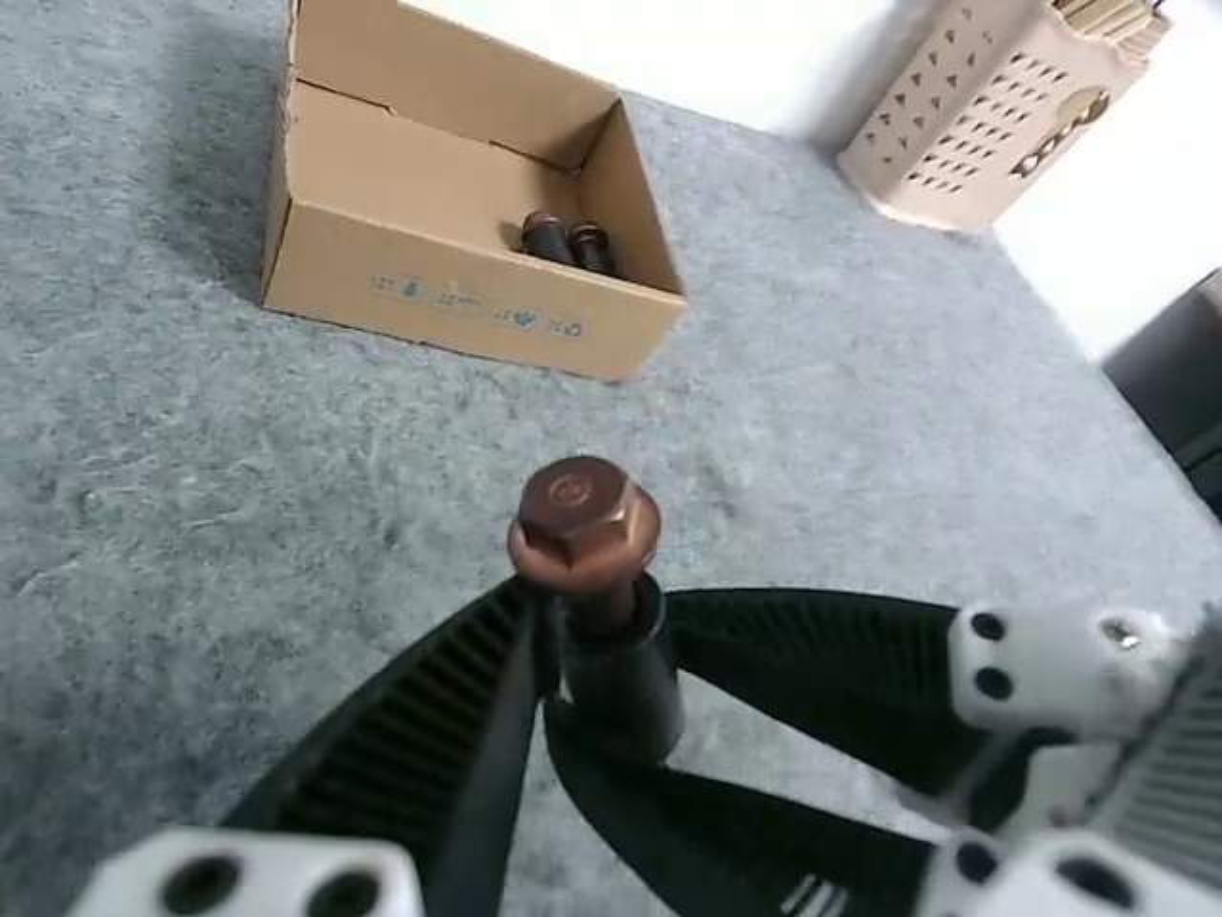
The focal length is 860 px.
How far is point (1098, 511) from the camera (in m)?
0.52
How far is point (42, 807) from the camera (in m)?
0.19
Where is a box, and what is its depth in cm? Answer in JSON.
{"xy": [426, 132], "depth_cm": 41.4}
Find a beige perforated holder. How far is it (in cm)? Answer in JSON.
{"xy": [1003, 85], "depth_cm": 57.9}
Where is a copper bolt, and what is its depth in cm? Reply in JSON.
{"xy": [587, 526], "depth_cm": 10.8}
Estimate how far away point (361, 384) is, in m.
0.31
